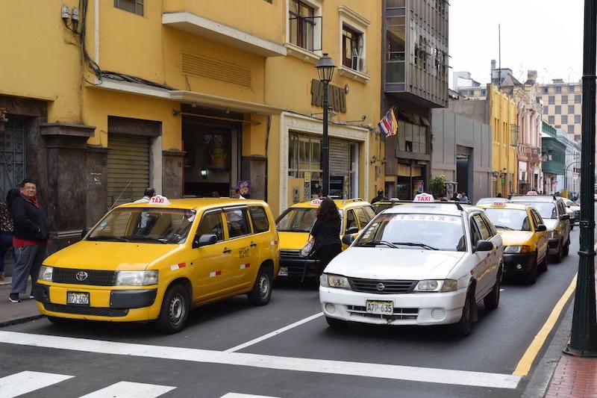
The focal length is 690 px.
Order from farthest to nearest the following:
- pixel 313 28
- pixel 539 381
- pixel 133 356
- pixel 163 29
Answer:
pixel 313 28
pixel 163 29
pixel 133 356
pixel 539 381

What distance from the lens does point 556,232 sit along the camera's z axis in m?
18.2

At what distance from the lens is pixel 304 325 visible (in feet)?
31.2

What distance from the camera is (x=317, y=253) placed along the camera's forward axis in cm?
1195

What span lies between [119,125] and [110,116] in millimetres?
403

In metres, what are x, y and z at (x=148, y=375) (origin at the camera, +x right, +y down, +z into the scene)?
(-1.48, 1.75, 6.82)

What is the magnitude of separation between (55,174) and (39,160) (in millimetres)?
415

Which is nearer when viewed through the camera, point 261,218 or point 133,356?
point 133,356

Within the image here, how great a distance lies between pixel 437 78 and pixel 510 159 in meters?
29.7

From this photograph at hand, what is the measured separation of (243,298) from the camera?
1199 centimetres

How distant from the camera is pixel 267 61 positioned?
21297mm

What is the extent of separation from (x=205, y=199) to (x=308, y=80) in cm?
1367

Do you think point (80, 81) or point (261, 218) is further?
point (80, 81)

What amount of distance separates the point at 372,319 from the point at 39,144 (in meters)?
8.49

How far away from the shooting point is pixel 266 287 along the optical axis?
1139cm

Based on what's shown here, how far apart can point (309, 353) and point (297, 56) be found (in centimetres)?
1647

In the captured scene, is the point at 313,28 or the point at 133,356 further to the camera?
the point at 313,28

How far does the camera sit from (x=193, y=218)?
9672 mm

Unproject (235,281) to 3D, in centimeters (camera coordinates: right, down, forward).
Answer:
(-94, 124, 1032)

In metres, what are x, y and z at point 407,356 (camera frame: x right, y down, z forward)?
(1.21, 1.76, 7.70)

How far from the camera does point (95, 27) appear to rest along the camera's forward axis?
14.7 m

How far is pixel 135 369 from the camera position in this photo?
7086 mm

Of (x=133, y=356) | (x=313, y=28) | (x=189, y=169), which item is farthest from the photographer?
(x=313, y=28)
